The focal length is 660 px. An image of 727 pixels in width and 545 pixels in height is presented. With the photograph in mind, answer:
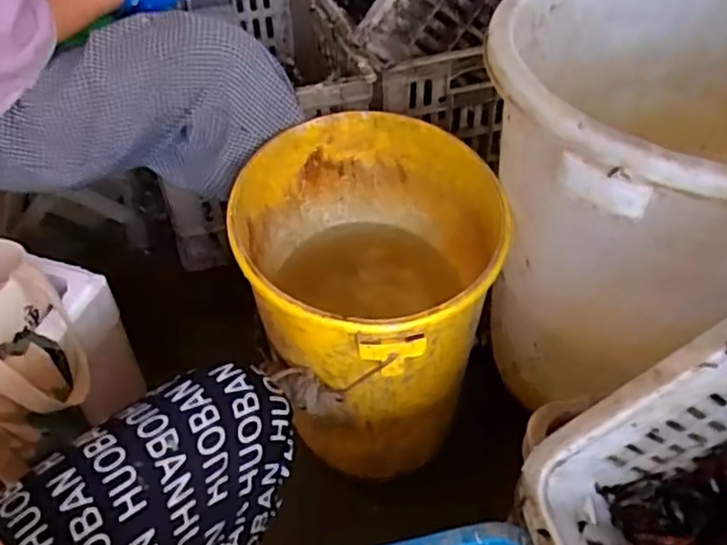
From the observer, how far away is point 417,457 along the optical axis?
0.792 metres

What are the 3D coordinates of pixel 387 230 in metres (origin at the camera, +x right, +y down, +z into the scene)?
(0.033, -0.058, 0.906)

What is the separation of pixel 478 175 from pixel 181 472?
449 millimetres

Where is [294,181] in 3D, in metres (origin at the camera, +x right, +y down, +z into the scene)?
(-0.088, -0.116, 0.843)

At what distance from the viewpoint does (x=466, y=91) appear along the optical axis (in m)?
0.989

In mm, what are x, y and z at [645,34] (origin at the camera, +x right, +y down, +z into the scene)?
(333, -281, 782)

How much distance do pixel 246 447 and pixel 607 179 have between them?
338 mm

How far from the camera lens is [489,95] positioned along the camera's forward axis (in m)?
1.007

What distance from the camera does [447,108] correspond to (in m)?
1.001

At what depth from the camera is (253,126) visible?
80.5 cm

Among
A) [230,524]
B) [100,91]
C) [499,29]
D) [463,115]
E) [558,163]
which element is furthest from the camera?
[463,115]

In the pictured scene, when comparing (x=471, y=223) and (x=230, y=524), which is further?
(x=471, y=223)

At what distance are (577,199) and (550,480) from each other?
0.219 m

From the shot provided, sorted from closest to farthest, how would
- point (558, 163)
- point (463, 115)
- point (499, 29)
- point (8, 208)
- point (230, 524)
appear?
point (230, 524), point (558, 163), point (499, 29), point (463, 115), point (8, 208)

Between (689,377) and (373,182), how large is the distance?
0.520 metres

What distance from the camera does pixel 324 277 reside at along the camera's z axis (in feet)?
2.947

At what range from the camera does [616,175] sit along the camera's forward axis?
50.1 cm

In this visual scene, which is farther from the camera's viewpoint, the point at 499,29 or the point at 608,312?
the point at 608,312

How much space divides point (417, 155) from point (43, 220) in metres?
0.783

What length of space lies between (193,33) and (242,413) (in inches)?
16.70

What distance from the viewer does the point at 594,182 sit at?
0.511 meters

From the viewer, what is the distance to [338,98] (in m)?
0.902

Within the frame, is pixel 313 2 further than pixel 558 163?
Yes
